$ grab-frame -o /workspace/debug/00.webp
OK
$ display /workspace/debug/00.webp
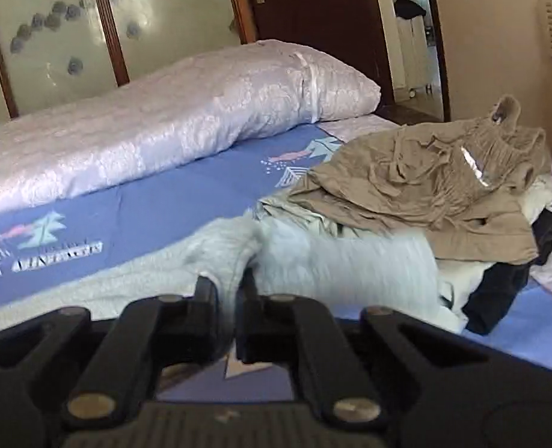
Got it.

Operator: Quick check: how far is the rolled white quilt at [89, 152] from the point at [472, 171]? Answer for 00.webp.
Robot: 81 centimetres
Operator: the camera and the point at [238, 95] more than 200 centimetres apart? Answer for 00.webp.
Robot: no
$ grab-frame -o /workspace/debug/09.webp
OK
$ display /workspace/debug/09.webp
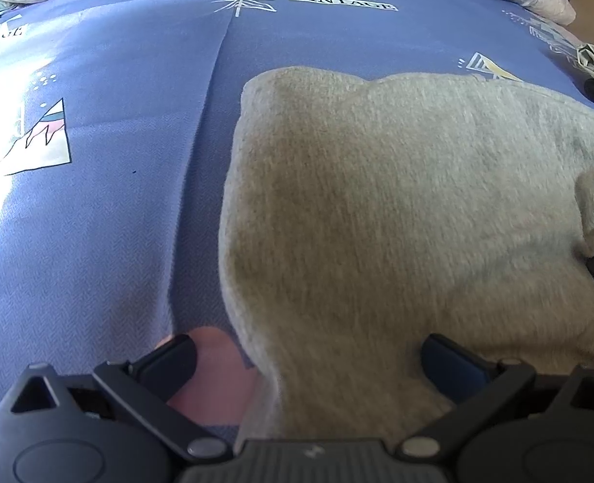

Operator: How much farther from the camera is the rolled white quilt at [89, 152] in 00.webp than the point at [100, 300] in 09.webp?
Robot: 77 centimetres
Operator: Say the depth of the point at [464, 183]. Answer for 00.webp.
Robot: 37 centimetres
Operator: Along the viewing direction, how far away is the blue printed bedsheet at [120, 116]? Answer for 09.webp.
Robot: 24 centimetres
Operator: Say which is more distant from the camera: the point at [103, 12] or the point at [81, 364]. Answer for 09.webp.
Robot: the point at [103, 12]
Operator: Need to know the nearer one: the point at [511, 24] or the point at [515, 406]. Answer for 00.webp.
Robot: the point at [515, 406]
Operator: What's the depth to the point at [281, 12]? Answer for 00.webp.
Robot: 237 centimetres
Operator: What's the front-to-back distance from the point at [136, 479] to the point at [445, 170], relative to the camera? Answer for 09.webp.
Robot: 11 centimetres
